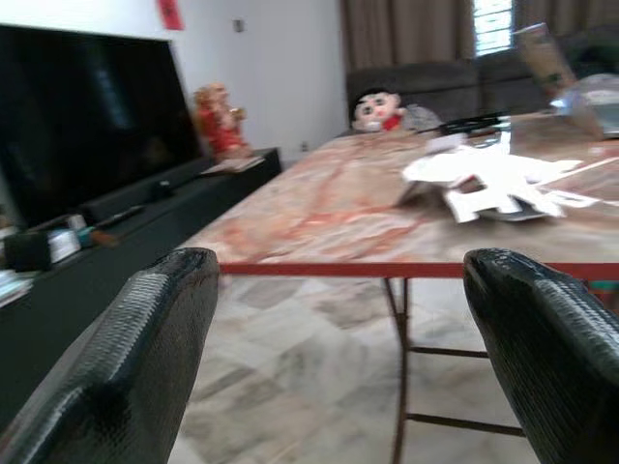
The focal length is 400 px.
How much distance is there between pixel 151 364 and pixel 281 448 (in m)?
1.157

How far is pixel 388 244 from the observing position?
454mm

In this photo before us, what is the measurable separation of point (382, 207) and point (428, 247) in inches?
6.06

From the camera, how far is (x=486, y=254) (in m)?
0.093

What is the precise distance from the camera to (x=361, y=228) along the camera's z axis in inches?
20.05

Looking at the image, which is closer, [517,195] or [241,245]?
[517,195]

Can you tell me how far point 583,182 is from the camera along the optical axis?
52.2cm

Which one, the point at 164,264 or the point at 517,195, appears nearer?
the point at 164,264

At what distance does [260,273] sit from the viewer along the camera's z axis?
0.476 meters

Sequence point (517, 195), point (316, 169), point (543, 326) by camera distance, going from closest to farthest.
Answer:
point (543, 326)
point (517, 195)
point (316, 169)

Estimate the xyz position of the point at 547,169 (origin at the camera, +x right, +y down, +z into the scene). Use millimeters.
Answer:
(346, -87, 567)

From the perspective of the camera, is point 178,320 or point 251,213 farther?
point 251,213

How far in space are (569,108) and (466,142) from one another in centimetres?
20.1

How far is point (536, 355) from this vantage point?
69 mm

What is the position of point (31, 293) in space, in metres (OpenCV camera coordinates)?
(-0.681, 0.157, 0.963)

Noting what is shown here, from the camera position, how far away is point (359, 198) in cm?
62.7

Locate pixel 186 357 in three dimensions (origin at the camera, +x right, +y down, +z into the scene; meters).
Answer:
(-0.024, 0.025, 0.077)

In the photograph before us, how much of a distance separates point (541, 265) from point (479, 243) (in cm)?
36.0

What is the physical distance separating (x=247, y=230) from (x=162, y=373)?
530 mm

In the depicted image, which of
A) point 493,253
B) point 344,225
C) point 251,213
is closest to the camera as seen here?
point 493,253

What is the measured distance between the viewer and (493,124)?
93.9cm

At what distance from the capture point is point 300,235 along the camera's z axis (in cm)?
52.8

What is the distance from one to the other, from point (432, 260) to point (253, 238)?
0.841ft
